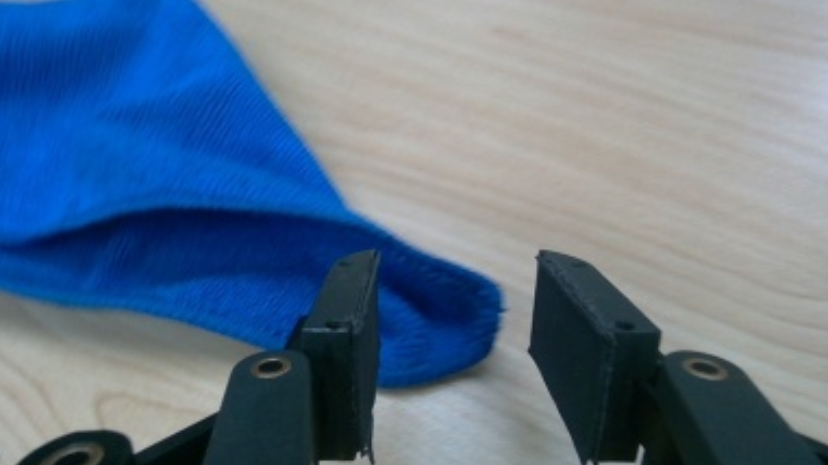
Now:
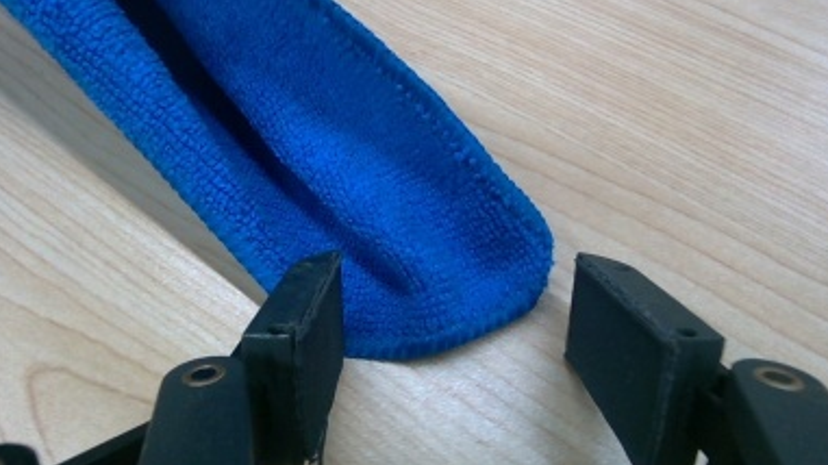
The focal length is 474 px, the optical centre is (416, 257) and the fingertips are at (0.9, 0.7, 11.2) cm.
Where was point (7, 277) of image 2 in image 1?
[72, 328]
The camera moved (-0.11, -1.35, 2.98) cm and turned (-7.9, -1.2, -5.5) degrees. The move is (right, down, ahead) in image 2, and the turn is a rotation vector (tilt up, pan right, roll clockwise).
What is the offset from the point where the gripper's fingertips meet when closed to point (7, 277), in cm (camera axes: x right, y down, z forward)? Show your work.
Same point in image 1: (72, 328)
Lens distortion: small
With the camera's turn undone = (72, 328) rotated by (7.9, 1.2, 5.5) degrees = (87, 230)
Shift in x = 87 - 7 = 80 px
Pixels from centre = 87 - 416 = -329 px
Depth = (focal length · move right - pixels from centre · move ahead) / shift = (474 · (-0.11) - (-329) · 2.98) / 80 = (-52.14 - (-980.42)) / 80 = 928.28 / 80 = 11.6 cm
Right of the camera = (x - centre x) · depth / focal length = (7 - 416) · 11.6 / 474 = -10.0 cm
Down from the camera = (y - centre y) · depth / focal length = (277 - 257) · 11.6 / 474 = 0.5 cm
Offset = (right, down, depth) - fingertips = (-10.0, 0.5, 11.6) - (0.9, 0.7, 11.2) = (-10.9, -0.2, 0.4) cm
Between the fingers? no
